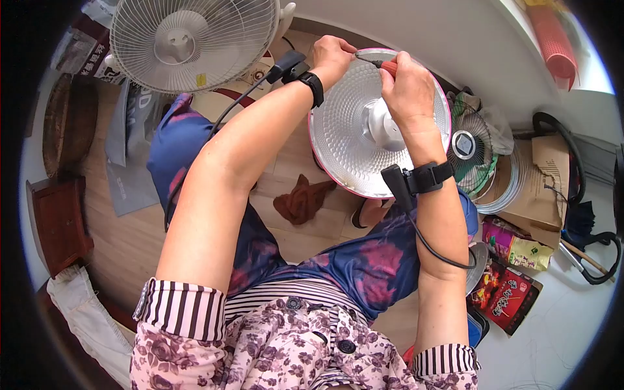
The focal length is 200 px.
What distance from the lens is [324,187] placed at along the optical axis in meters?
0.719

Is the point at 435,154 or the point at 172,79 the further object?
the point at 172,79

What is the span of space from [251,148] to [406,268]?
314mm

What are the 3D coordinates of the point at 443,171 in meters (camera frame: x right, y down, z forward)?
(0.155, -0.028, 0.229)

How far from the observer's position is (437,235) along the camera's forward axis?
9.47 inches

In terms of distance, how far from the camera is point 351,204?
757 mm

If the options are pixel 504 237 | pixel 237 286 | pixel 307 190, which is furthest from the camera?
pixel 504 237

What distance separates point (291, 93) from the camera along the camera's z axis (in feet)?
0.771

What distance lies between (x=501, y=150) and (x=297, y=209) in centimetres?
81.2

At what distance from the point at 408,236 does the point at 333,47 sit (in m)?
0.365

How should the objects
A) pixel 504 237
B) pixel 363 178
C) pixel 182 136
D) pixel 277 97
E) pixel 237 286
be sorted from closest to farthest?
1. pixel 182 136
2. pixel 277 97
3. pixel 237 286
4. pixel 363 178
5. pixel 504 237

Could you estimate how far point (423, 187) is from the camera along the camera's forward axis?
0.805 feet

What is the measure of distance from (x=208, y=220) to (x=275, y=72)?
0.697 feet

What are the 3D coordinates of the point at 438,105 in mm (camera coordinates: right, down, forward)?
(280, -216, 403)

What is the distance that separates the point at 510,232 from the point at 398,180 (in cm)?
104.6

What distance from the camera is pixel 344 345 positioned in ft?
0.679

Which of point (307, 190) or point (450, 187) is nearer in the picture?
point (450, 187)

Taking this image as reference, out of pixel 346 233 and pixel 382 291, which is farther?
pixel 346 233

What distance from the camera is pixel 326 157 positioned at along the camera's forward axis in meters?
0.429

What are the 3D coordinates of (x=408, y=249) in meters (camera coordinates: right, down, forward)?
(0.152, 0.103, 0.335)

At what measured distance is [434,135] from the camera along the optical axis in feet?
0.754

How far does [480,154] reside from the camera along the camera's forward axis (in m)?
0.596

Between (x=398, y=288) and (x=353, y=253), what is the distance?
12.9 cm
